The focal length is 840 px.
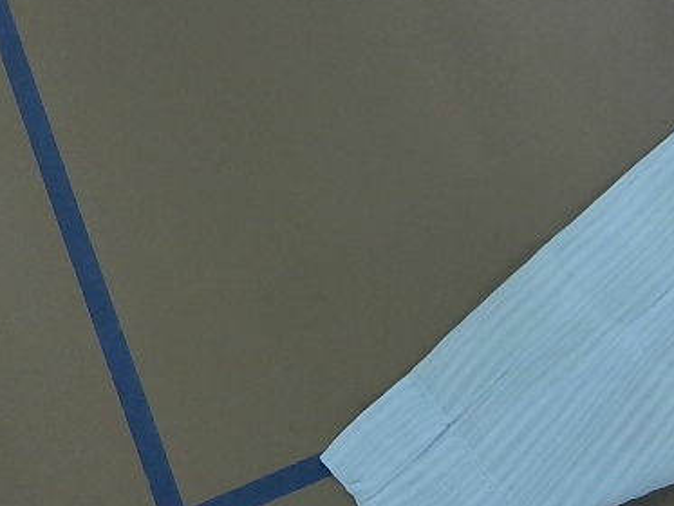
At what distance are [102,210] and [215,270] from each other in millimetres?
54

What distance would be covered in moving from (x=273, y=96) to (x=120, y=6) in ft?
0.261

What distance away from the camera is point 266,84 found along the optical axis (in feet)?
1.204

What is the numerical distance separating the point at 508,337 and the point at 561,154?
8.4 cm

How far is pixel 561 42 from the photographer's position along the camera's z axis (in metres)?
0.370

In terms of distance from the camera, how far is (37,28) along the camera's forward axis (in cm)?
37.2

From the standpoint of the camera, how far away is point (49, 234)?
0.356 metres

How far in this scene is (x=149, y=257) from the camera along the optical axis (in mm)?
354

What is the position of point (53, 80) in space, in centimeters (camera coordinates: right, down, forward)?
(-12.2, -7.4, 36.8)

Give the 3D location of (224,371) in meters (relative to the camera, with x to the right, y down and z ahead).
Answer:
(-0.045, 0.048, 0.345)

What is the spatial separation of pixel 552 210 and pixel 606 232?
0.080 ft

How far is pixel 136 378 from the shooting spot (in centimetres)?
34.5

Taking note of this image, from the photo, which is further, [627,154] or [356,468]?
[627,154]

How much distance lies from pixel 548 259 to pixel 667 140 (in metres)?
0.077

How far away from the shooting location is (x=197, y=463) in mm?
339

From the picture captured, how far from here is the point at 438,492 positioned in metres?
0.329

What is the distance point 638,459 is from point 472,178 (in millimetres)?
133

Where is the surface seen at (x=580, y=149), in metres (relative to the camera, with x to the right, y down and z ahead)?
(0.107, -0.045, 0.361)

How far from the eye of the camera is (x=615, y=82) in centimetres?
36.7

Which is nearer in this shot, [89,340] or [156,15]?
[89,340]

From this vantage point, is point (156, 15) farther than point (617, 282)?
Yes
